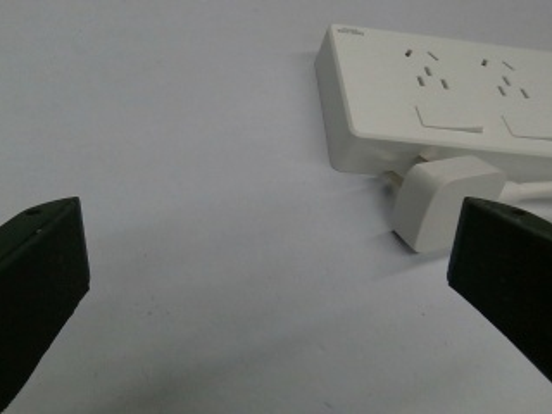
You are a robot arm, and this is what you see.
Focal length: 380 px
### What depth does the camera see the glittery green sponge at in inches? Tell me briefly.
I don't see a glittery green sponge.

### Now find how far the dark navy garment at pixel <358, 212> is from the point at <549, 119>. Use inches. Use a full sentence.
The camera can't see the dark navy garment from here.

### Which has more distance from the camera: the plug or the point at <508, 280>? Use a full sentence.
In this photo, of the point at <508, 280> and the plug, the more distant one is the plug.

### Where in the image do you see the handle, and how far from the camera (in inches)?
I don't see any handle in this image.

